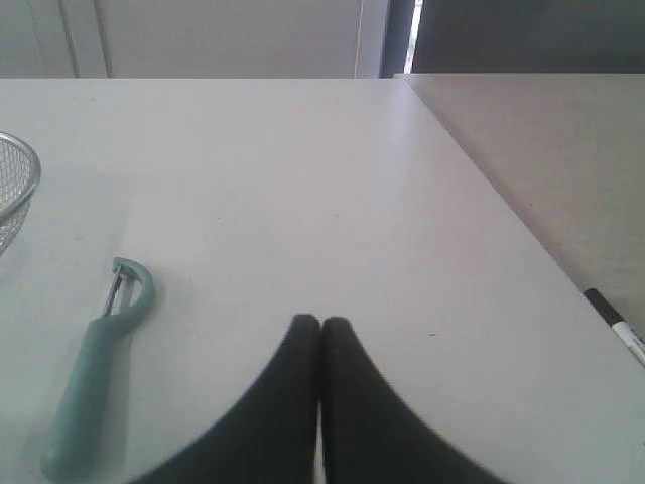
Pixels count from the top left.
### If a tool sweeps the peeler located at (x=96, y=366) leftward in the camera image, does the peeler located at (x=96, y=366) get closer to the black marker located at (x=615, y=327)?
No

### If the black marker located at (x=615, y=327) were pushed sideways until it fit snugly against the peeler located at (x=96, y=366), which way would it travel in the photo, right or left?
Left

